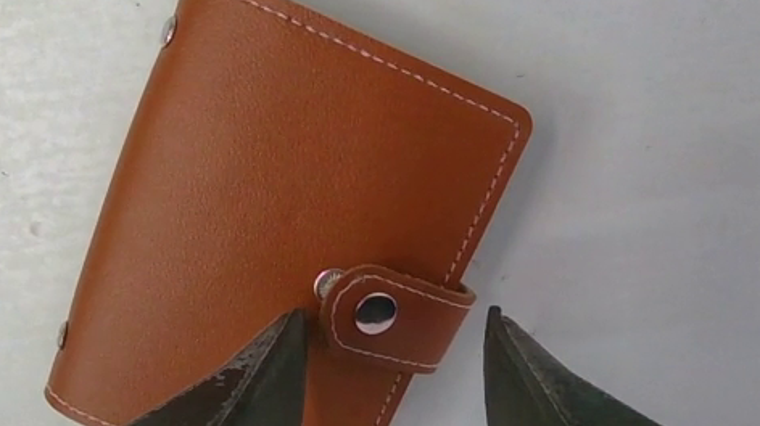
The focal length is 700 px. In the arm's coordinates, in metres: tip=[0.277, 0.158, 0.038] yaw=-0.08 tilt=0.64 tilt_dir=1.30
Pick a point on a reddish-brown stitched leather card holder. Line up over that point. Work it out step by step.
Reddish-brown stitched leather card holder: at (321, 156)
Spot straight below the gripper: (391, 322)
Error right in the image ≈ -0.014 m
Error up in the image ≈ 0.036 m
Image right, in the arm's axes = (cos(yaw), sin(yaw)) = (cos(-0.08), sin(-0.08)) = (0.997, -0.080)
Image up, in the arm's axes = (-sin(yaw), cos(yaw)) = (0.080, 0.997)
Move = error right * image right + error up * image up = -0.014 * (0.997, -0.080) + 0.036 * (0.080, 0.997) = (-0.011, 0.037) m
Target = tip + move = (0.277, 0.158) + (-0.011, 0.037) = (0.266, 0.195) m
Distance to move = sqrt((-0.011)^2 + 0.037^2) = 0.039 m
Lined up already (within 0.02 m)? 0.039 >= 0.02, so no
